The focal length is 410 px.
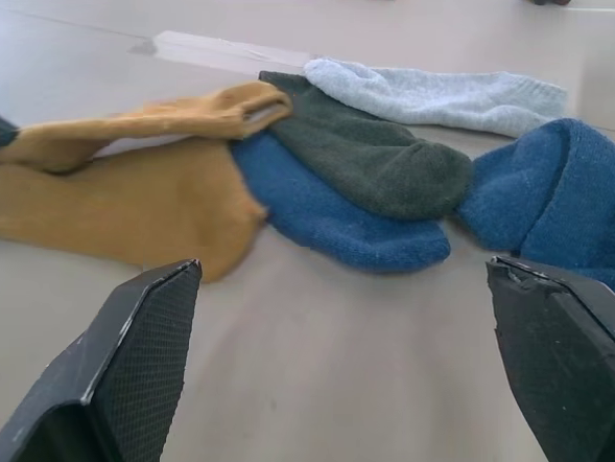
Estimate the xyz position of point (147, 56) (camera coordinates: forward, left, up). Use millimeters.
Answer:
(375, 147, 161)

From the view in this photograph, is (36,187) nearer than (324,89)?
Yes

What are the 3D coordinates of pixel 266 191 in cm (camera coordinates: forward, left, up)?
(22.4, 2.2, 2.1)

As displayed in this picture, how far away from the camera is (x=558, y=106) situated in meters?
0.276

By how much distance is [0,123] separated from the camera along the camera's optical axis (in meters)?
0.215

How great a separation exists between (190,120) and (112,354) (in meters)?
0.179

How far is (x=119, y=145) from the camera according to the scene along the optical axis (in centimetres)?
23.9

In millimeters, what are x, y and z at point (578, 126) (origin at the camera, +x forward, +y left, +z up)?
(194, -130, 50)

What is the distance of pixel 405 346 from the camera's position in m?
0.167

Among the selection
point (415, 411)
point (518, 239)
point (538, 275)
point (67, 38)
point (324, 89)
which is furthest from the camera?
point (67, 38)

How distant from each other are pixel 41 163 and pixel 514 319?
23.8 cm

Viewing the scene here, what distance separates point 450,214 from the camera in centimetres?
20.7

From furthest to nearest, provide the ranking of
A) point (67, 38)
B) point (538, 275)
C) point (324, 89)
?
point (67, 38) > point (324, 89) > point (538, 275)

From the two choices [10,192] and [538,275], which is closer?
[538,275]

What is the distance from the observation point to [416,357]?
162mm

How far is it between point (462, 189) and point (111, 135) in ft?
0.597

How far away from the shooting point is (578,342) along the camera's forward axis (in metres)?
0.065

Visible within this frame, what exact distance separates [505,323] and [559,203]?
0.391 feet

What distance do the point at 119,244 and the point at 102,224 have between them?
0.016 metres

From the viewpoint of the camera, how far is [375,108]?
28.1 cm

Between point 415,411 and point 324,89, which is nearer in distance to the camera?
point 415,411

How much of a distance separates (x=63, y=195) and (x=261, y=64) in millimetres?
214

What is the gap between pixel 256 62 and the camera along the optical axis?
0.362m
